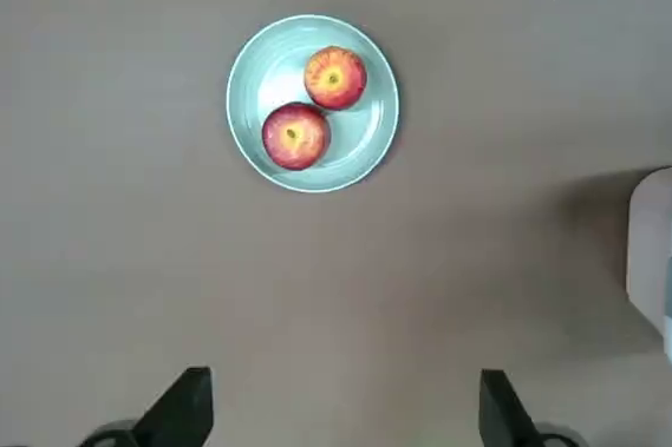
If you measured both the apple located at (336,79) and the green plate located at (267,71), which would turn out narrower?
the apple
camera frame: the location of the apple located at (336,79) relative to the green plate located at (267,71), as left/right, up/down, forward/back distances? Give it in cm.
right by 8.5 cm / down by 2.8 cm / back by 5.5 cm
